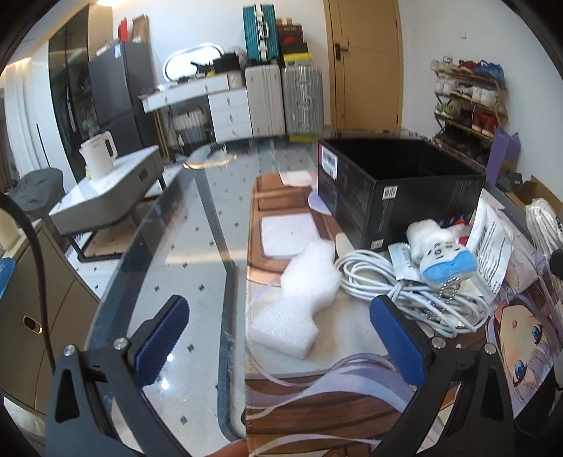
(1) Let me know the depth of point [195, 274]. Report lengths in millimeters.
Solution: 187 millimeters
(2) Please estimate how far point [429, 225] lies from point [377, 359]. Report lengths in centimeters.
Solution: 10.9 centimeters
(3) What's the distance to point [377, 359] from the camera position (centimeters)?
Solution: 11.2 centimeters
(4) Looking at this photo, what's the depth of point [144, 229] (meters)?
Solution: 0.252 meters
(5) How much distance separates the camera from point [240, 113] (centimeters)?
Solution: 165.6 centimeters
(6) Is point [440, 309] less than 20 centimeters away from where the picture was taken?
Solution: Yes
